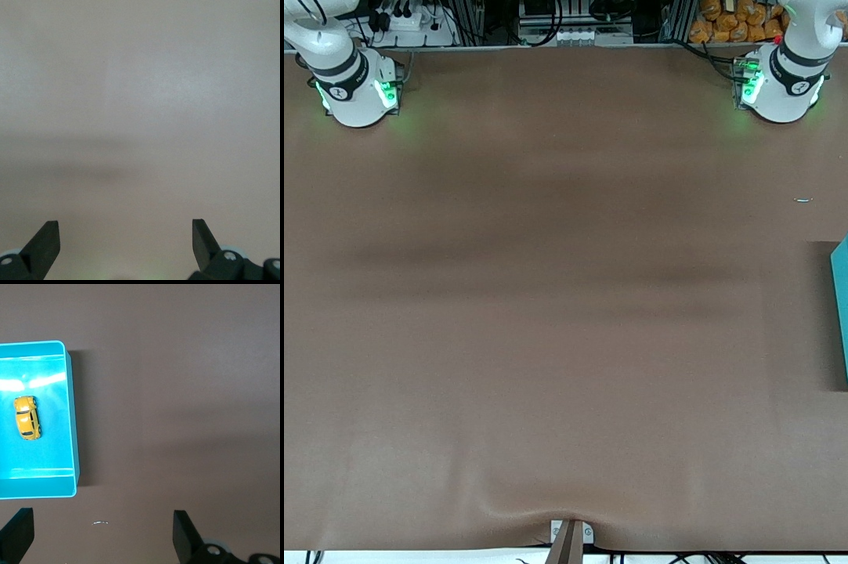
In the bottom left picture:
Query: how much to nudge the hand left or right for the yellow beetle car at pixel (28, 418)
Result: 19.9 cm to the left, more or less.
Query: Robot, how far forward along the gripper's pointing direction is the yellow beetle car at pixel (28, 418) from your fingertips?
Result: Roughly 38.9 cm ahead of the tips.
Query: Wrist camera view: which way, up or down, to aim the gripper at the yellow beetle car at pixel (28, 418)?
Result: Up, as the camera sees it.
